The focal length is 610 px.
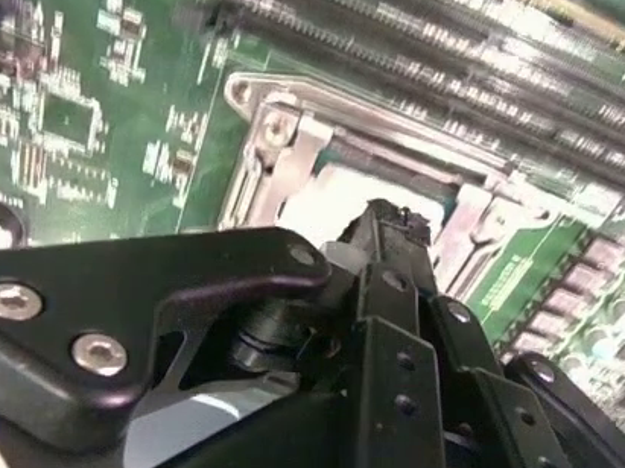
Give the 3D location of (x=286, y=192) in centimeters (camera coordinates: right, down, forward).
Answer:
(-0.7, -1.2, 17.8)

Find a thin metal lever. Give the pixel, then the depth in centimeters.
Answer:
[335, 96], 16.5 centimeters

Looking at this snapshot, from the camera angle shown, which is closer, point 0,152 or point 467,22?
point 467,22

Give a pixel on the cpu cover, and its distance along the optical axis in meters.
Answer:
(320, 139), 0.168 meters

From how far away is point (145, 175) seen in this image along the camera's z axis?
189 millimetres

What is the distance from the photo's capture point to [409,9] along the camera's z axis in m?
0.15

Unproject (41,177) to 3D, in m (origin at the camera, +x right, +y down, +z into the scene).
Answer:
(-0.084, -0.018, 0.194)

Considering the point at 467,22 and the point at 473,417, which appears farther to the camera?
the point at 467,22

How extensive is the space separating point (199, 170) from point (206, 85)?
1.05 inches

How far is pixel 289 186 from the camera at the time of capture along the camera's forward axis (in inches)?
6.95

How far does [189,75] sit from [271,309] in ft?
0.30

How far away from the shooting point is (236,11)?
0.15 meters

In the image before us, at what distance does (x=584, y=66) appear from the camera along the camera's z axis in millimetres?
152

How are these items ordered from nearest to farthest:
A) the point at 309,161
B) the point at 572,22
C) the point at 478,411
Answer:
1. the point at 478,411
2. the point at 572,22
3. the point at 309,161

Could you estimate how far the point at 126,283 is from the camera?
0.08 meters

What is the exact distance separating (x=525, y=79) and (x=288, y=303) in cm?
9.4

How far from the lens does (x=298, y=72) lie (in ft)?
0.54

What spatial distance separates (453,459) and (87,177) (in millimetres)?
148

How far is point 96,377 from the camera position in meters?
0.07
